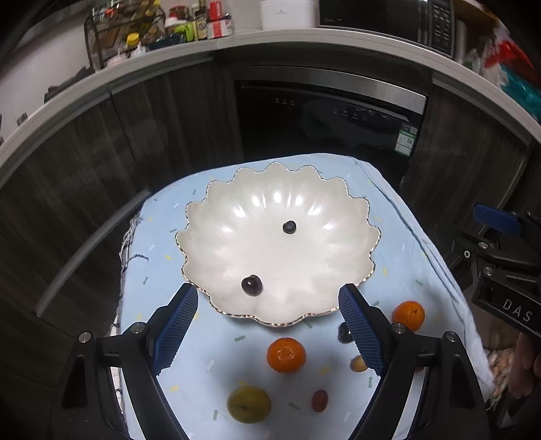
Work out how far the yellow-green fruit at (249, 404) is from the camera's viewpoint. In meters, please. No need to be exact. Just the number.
0.15
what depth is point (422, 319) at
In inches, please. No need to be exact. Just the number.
8
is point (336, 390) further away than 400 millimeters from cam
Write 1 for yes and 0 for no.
0
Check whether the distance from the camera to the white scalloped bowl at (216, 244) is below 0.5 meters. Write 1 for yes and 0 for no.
1
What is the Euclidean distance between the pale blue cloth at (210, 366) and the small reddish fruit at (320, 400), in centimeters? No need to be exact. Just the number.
14
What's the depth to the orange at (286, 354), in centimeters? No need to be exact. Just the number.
20
